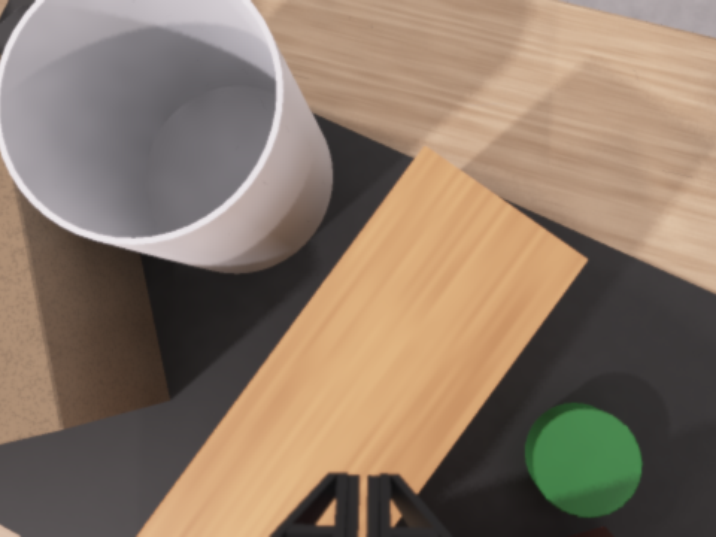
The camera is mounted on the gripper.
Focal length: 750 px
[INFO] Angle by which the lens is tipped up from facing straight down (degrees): 7
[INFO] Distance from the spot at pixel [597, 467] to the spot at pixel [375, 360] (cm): 11.3
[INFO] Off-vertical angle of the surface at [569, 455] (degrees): 90
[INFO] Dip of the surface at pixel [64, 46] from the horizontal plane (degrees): 90
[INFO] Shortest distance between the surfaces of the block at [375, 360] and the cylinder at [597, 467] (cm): 3.1
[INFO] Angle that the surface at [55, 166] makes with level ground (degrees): 90
